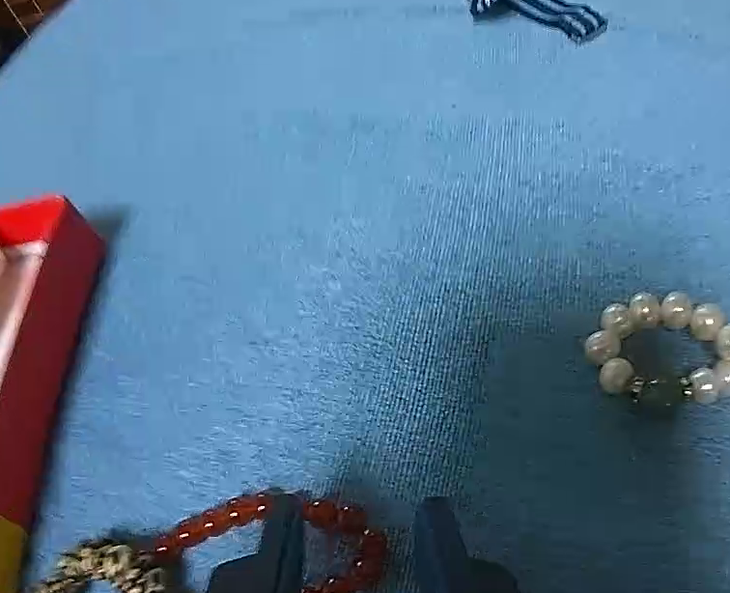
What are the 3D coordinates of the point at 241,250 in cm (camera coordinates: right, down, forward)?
(-4.3, -1.6, 20.6)

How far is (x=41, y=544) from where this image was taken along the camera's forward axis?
0.156 m

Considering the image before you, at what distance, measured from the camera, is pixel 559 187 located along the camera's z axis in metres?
0.191

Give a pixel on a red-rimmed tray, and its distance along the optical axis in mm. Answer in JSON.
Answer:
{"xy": [47, 370], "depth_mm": 181}

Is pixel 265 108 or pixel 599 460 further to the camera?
pixel 265 108

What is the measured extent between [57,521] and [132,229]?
0.119 metres

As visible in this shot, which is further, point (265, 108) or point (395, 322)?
point (265, 108)

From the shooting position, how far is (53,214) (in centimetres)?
20.7

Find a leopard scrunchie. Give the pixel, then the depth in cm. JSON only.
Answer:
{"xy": [86, 587], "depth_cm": 14.5}

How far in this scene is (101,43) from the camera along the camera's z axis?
35.8cm

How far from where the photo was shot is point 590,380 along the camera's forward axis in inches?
5.92

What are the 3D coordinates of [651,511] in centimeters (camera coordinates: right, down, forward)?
(7.1, 5.1, 12.7)

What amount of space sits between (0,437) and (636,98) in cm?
25.7

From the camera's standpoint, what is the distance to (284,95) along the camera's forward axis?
0.257 metres

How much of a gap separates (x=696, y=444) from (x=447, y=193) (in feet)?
0.373

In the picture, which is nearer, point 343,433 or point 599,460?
point 599,460

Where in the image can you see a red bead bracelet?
(337, 553)

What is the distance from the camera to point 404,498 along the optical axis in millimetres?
144

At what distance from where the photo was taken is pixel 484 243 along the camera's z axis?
0.184 meters

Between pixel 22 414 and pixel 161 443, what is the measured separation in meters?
0.049
